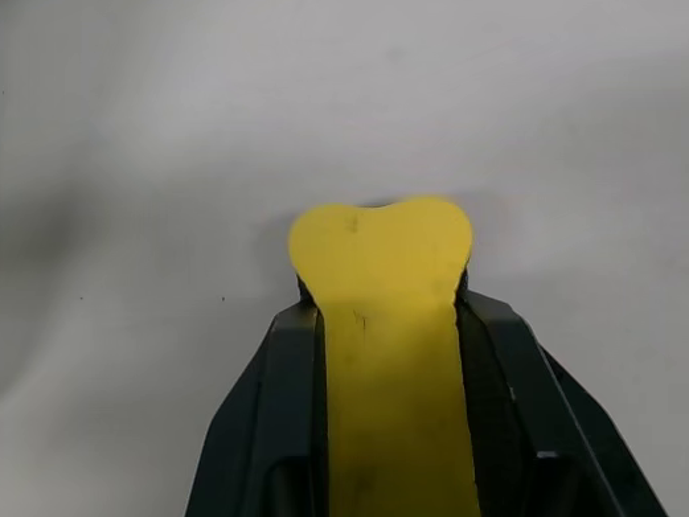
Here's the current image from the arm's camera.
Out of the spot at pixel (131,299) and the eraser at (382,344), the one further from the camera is the spot at pixel (131,299).
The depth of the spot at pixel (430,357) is 9 cm.
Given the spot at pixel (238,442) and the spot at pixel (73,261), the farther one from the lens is the spot at pixel (73,261).
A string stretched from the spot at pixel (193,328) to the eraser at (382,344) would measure 4 cm.
